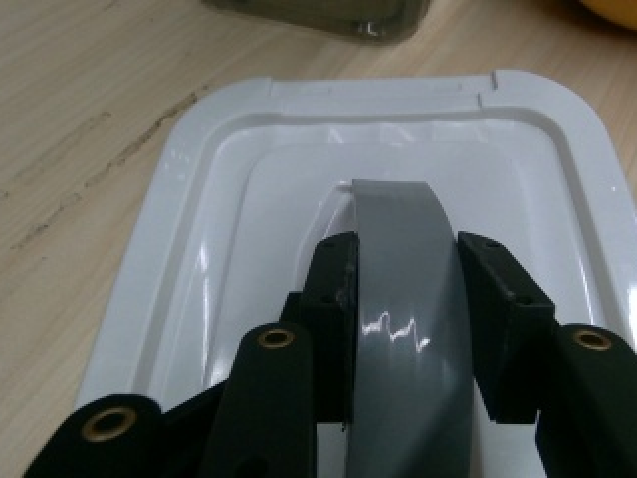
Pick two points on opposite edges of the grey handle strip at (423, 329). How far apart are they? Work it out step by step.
True size ~ 2.2 cm
Edges: (358, 328), (468, 331)
Apparent size = sqrt((468 - 358)**2 + (331 - 328)**2) = 110 px
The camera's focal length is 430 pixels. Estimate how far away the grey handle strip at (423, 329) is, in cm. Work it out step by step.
Distance from the camera = focal length * true size / apparent size = 430 * 2.2 / 110 = 8.6 cm
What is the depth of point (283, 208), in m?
0.168
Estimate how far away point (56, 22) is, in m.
0.215
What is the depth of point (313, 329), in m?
0.076
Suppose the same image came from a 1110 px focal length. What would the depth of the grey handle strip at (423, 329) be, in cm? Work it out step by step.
Distance from the camera = focal length * true size / apparent size = 1110 * 2.2 / 110 = 22.2 cm
